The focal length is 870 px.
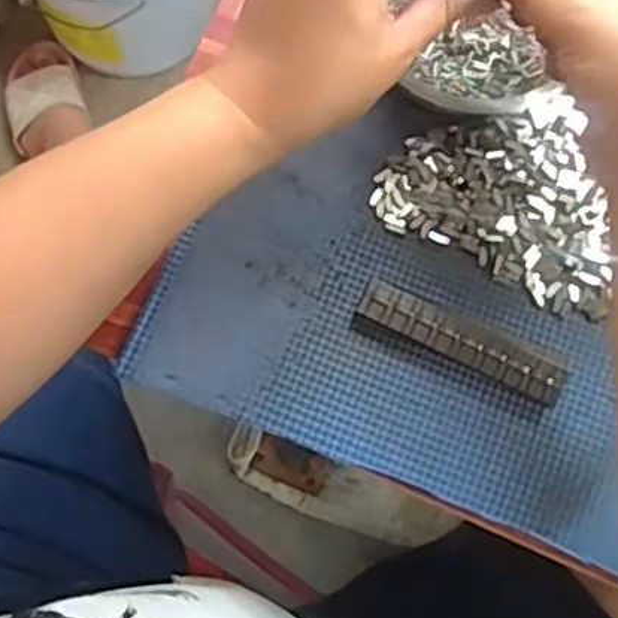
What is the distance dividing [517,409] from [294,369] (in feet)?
0.343

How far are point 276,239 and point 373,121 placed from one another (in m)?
0.078

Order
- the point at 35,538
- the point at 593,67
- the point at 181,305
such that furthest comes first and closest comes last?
1. the point at 35,538
2. the point at 181,305
3. the point at 593,67

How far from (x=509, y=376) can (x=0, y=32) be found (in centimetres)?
99.1

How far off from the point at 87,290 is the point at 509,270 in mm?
207

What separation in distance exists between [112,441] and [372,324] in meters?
0.277

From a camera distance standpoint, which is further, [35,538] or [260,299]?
[35,538]

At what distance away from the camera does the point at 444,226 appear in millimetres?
438

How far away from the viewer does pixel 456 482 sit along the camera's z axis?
1.383 ft

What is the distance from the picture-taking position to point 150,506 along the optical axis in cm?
63.7

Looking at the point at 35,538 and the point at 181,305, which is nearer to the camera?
the point at 181,305

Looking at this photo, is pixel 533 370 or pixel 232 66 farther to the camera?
pixel 533 370

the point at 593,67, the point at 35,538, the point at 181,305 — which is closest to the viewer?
the point at 593,67

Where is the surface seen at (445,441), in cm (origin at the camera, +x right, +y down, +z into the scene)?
(6.2, 6.1, 42.2)

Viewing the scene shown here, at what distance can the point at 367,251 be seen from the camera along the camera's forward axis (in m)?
0.431

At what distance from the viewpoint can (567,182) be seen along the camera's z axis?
1.455 feet

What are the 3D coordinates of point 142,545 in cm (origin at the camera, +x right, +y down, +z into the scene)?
(-12.1, 17.0, 63.2)

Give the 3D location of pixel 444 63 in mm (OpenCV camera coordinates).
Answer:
(65, -120, 431)

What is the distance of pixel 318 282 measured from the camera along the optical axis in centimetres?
42.7

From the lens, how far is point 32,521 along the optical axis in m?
0.578

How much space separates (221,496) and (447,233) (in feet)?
2.602

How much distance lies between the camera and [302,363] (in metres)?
0.418

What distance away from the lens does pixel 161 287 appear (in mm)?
420
